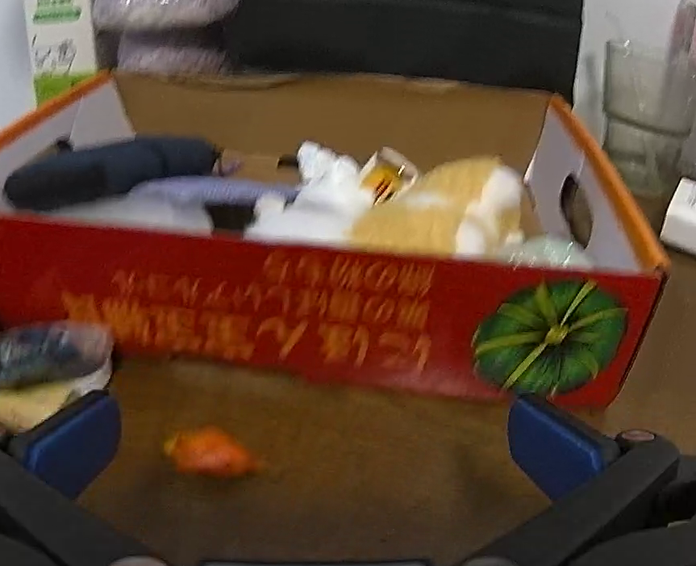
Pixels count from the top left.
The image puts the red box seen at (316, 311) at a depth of 22.1 centimeters.
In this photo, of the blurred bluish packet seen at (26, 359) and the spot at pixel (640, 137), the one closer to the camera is the blurred bluish packet seen at (26, 359).
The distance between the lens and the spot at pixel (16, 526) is 6.3 centimeters.
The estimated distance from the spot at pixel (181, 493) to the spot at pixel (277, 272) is 8.7 centimeters.
